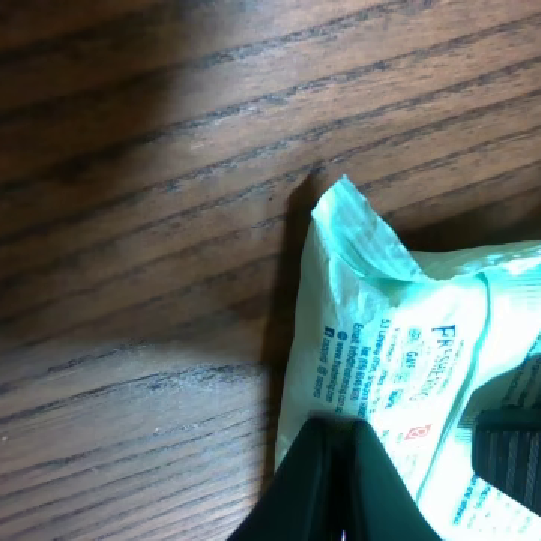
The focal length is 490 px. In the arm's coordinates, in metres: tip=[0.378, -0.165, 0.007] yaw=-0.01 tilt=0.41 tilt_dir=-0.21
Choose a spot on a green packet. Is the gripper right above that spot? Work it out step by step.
Green packet: at (450, 335)
Spot straight below the gripper: (303, 386)
Error right in the image ≈ 0.021 m
Error up in the image ≈ 0.023 m
Image right, in the arm's axes = (cos(yaw), sin(yaw)) = (cos(-0.01), sin(-0.01)) = (1.000, -0.010)
Image up, in the arm's axes = (-sin(yaw), cos(yaw)) = (0.010, 1.000)
Move = error right × image right + error up × image up = 0.021 × (1.000, -0.010) + 0.023 × (0.010, 1.000) = (0.021, 0.023) m
Target = tip + move = (0.378, -0.165) + (0.021, 0.023) = (0.399, -0.142) m
Distance to move = √(0.021² + 0.023²) = 0.031 m
Lined up (within 0.02 m)? 0.031 ≥ 0.02, so no
